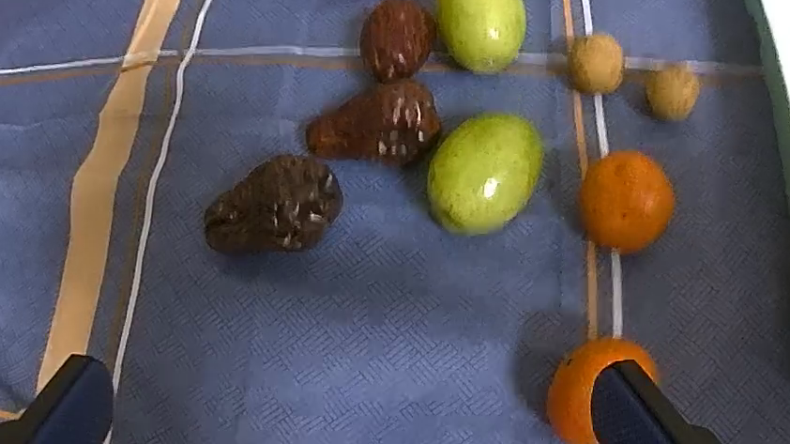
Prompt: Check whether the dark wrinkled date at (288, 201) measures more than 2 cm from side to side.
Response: yes

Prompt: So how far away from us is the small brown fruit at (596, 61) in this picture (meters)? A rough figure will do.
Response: Roughly 0.22 m from the viewpoint.

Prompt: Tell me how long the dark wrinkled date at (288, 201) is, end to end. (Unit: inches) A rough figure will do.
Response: I'd say 2 in.

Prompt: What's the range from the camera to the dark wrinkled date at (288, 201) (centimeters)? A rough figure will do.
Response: Somewhere near 21 cm.

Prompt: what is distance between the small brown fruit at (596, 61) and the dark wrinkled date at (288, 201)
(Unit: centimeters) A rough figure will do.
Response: Around 14 cm, point to point.

